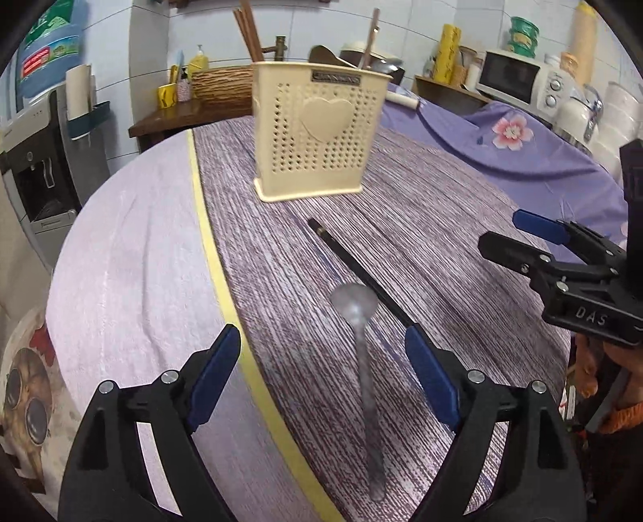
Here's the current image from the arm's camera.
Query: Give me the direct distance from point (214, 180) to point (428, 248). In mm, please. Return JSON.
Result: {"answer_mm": 280}
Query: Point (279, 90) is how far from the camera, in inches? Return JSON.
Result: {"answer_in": 7.3}
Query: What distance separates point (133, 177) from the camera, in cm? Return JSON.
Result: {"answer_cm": 29.6}
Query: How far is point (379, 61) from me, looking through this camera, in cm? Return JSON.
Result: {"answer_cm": 22.1}
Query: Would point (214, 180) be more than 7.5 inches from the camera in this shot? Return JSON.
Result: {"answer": true}
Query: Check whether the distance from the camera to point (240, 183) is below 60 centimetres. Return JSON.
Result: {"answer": true}
